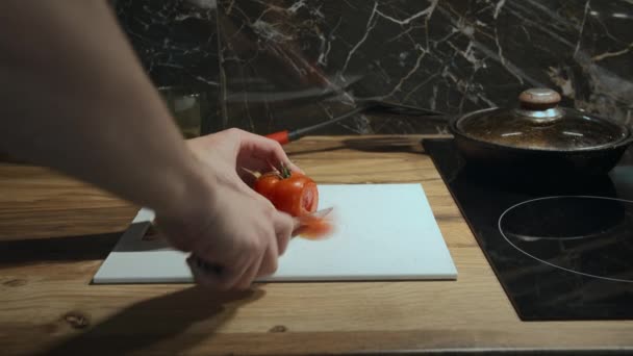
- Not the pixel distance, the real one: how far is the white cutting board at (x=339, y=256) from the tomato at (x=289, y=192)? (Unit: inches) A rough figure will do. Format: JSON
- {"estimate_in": 5}
